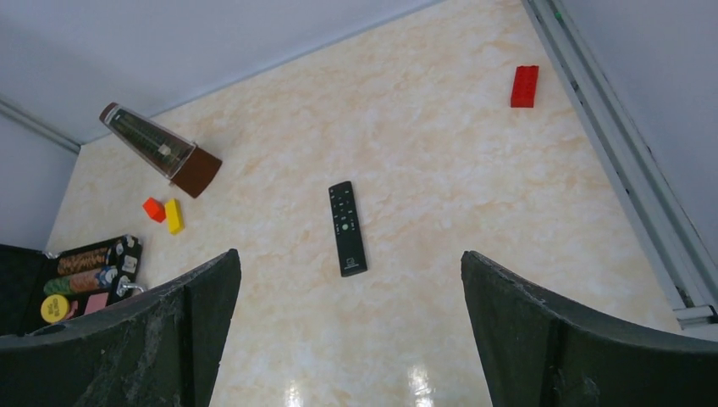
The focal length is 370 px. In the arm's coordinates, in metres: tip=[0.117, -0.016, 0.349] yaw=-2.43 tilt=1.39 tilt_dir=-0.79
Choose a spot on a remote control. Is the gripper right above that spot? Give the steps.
Remote control: pixel (350, 246)
Going straight down, the gripper lands at: (459, 355)
Gap right in the image ≈ -0.138 m
Gap up in the image ≈ 0.156 m
Image right, in the arm's axes = (cos(yaw), sin(yaw)) = (cos(-2.43), sin(-2.43)) = (-0.757, -0.653)
Image up, in the arm's axes = (-sin(yaw), cos(yaw)) = (0.653, -0.757)
Move = gap right * image right + gap up * image up = -0.138 * (-0.757, -0.653) + 0.156 * (0.653, -0.757) = (0.206, -0.028) m
Goal = tip + move = (0.117, -0.016) + (0.206, -0.028) = (0.323, -0.044) m
Distance to move = sqrt(0.206^2 + (-0.028)^2) = 0.208 m
Lined up (within 0.02 m)? 0.208 >= 0.02, so no
